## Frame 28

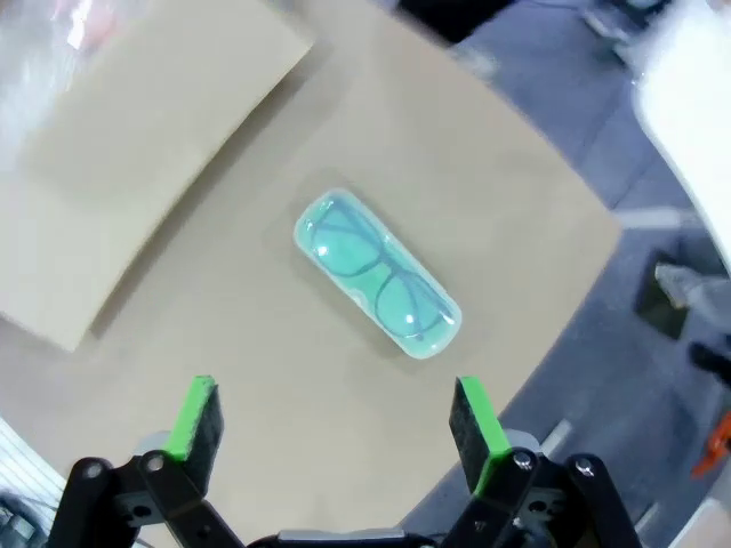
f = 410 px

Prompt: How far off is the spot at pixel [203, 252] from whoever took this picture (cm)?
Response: 33.4cm

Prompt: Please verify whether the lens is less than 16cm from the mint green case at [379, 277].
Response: no

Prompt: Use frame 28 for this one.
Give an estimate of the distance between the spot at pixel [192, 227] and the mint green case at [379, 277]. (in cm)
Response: 16.5cm

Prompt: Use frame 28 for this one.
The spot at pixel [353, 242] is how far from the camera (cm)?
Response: 32.6cm

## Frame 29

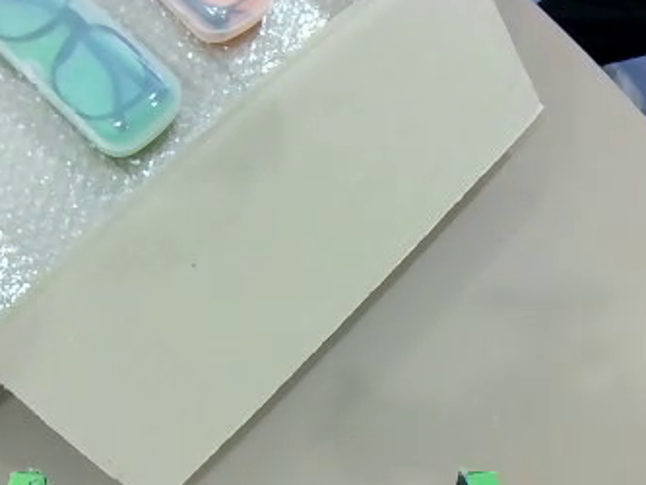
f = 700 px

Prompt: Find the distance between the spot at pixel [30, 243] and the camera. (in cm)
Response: 37.8cm

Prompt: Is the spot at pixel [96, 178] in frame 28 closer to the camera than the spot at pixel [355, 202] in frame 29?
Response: yes

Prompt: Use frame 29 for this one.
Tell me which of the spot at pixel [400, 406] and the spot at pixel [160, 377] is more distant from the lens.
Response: the spot at pixel [400, 406]

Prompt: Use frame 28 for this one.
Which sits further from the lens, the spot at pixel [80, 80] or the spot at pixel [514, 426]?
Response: the spot at pixel [514, 426]

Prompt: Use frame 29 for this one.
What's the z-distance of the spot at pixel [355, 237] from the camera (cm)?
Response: 37.1cm

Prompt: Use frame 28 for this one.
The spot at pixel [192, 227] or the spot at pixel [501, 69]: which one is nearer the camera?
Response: the spot at pixel [192, 227]

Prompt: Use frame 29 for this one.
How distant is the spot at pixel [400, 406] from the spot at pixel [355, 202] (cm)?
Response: 12.8cm

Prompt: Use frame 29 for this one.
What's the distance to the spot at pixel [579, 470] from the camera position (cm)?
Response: 42.1cm

